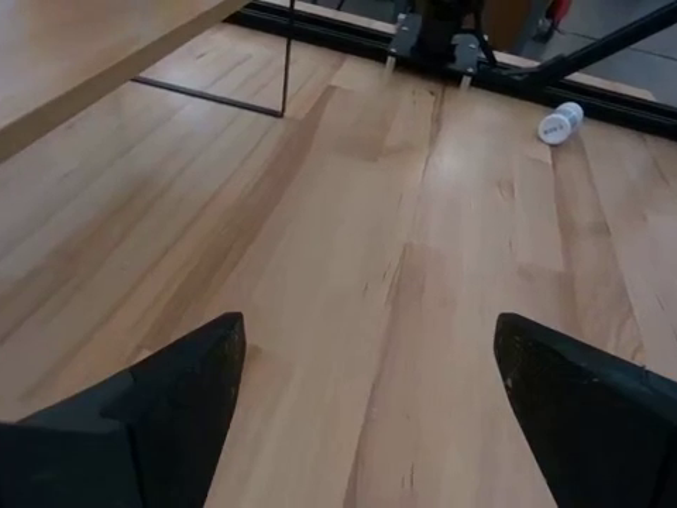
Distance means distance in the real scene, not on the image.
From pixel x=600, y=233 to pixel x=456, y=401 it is 26.2 cm.
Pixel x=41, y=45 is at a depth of 20.2 cm.
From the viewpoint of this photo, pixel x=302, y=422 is 25.1 cm away.
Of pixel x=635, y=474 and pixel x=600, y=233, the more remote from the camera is pixel x=600, y=233.
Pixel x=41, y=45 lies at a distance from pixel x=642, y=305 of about 43.8 cm.
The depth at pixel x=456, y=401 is 27.7 cm.
